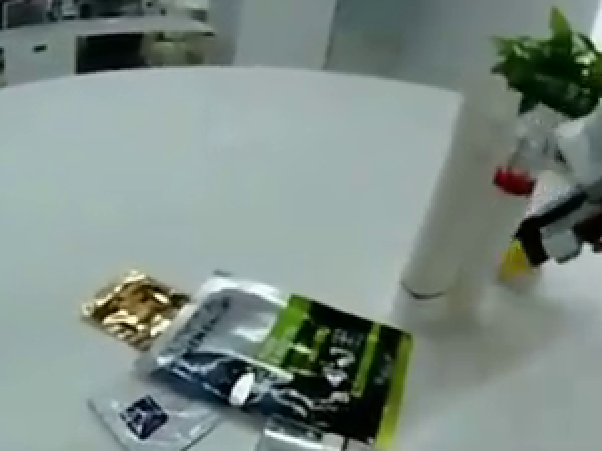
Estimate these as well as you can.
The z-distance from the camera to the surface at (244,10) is 246 cm.
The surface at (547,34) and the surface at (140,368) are 268 cm apart.
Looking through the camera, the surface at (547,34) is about 202 cm away.
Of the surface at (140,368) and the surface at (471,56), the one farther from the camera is the surface at (471,56).
